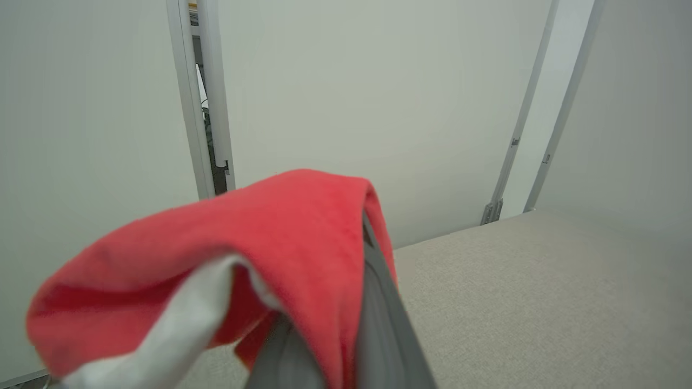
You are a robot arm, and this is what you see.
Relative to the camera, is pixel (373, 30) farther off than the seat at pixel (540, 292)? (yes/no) yes
